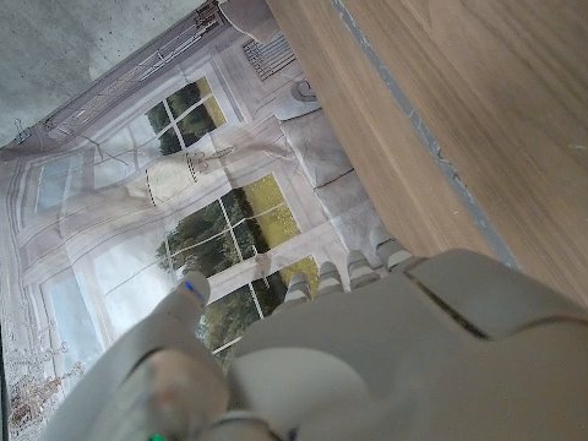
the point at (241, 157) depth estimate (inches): 24.5
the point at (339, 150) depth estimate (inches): 23.1
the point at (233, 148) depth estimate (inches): 25.3
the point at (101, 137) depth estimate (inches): 29.6
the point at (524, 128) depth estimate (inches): 6.6
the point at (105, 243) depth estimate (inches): 21.9
